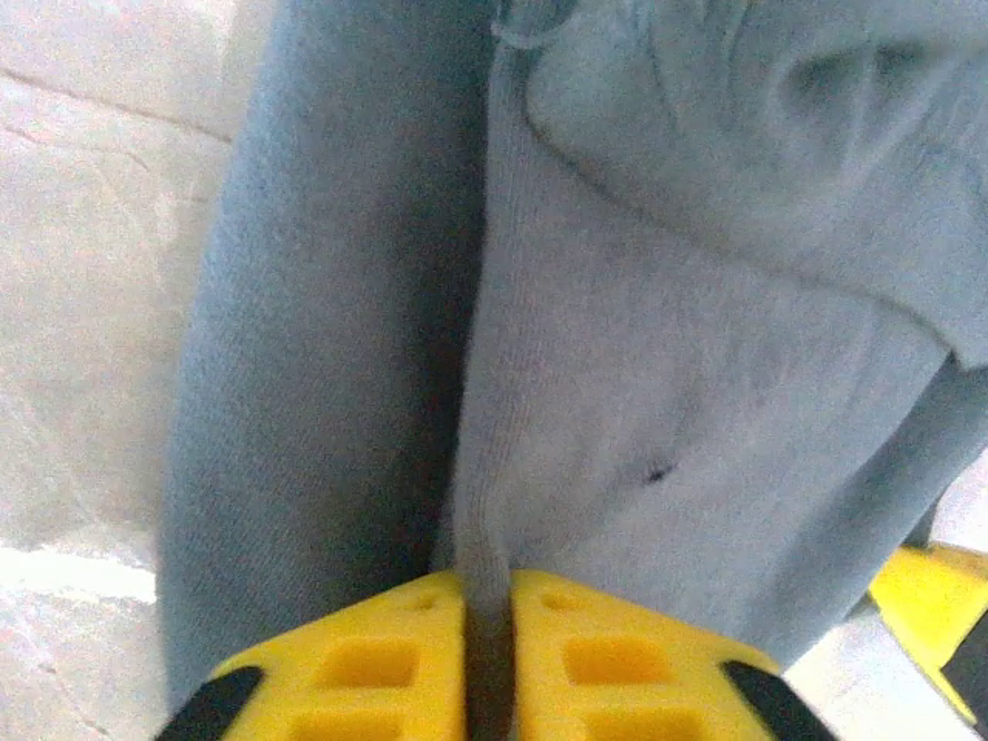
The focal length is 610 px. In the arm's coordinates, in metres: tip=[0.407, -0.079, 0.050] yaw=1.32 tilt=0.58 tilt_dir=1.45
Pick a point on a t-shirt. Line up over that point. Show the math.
T-shirt: at (649, 386)
Spot straight below the gripper: (436, 543)
Offset right in the picture ≈ 0.045 m
Offset up in the picture ≈ 0.021 m
Picture right, in the arm's axes = (cos(yaw), sin(yaw)) = (cos(1.32), sin(1.32)) = (0.248, 0.969)
Picture up, in the arm's axes = (-sin(yaw), cos(yaw)) = (-0.969, 0.248)
Move = offset right × picture right + offset up × picture up = 0.045 × (0.248, 0.969) + 0.021 × (-0.969, 0.248) = (-0.009, 0.049) m
Goal = tip + move = (0.407, -0.079) + (-0.009, 0.049) = (0.398, -0.030) m
Length of the move = √((-0.009)² + 0.049²) = 0.050 m
Lined up before the move (within 0.02 m)? 0.050 ≥ 0.02, so no
